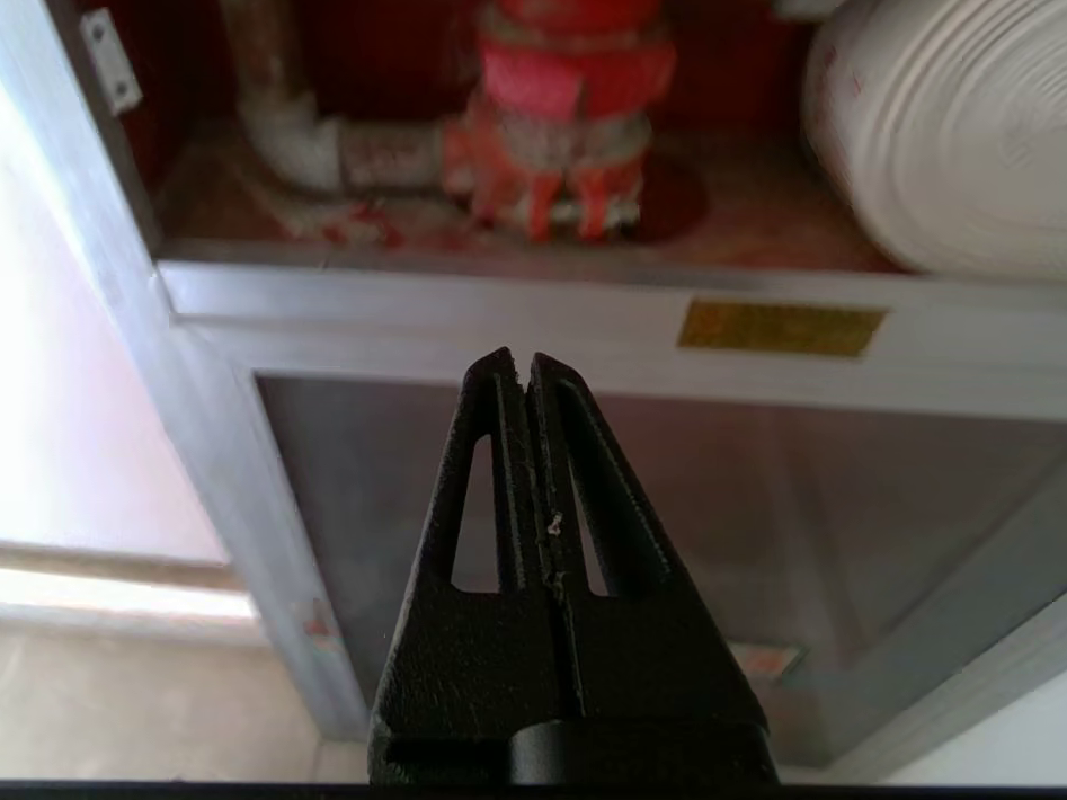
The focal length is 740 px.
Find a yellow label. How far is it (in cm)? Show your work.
Location: (730, 325)
Edge pixels: (685, 322), (874, 334)
Apparent span = √((874 - 685)² + (334 - 322)²) = 189 px
True span ≈ 8.9 cm
Distance from the camera = focal length × true span / apparent span = 740 × 8.9 / 189 = 34.8 cm
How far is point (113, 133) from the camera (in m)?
0.323
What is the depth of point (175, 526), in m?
1.023
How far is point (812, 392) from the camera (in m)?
0.383
